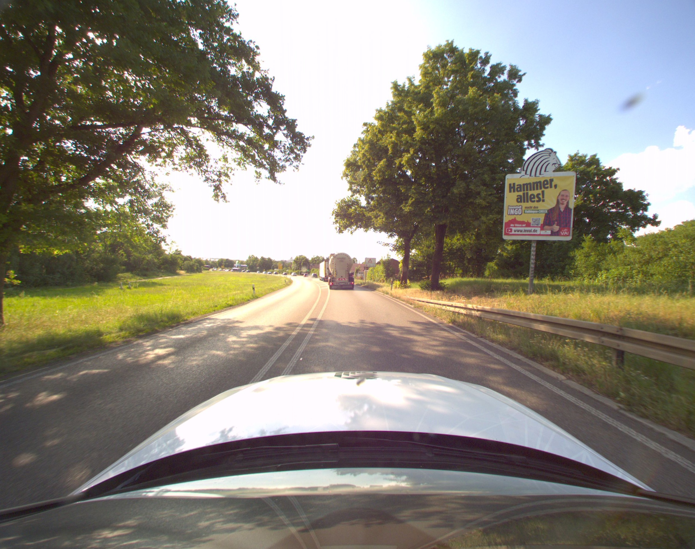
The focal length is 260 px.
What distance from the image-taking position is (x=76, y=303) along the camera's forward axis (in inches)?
782

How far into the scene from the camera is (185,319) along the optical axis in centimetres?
980

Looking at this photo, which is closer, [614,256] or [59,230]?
[59,230]

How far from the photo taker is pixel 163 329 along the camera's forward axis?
25.9ft

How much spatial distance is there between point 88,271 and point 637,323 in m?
59.3

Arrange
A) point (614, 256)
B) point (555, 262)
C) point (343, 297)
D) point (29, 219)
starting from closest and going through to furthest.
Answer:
point (29, 219) < point (343, 297) < point (614, 256) < point (555, 262)

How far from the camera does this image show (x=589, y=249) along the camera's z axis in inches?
970

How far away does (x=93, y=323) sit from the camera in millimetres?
8883

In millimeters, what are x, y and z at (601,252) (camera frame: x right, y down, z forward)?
(23036, -1861, 24046)

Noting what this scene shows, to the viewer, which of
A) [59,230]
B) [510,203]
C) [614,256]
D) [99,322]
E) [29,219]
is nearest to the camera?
[29,219]

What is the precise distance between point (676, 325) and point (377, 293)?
16426mm

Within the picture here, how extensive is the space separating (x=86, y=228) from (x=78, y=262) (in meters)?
45.0

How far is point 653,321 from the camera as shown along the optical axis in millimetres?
4716

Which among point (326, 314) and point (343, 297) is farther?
point (343, 297)

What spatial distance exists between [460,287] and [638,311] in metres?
11.5

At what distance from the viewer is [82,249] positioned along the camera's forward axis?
29.9 ft

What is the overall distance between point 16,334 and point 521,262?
2374 inches

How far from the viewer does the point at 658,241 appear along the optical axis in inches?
669

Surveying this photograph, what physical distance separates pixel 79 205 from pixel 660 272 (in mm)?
30155

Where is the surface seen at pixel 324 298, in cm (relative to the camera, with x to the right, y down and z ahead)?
(-180, 163, 1684)

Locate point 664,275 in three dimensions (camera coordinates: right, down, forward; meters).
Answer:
(19.54, 0.14, 16.29)

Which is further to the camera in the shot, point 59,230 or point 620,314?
point 59,230

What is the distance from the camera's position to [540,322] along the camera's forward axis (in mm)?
5070
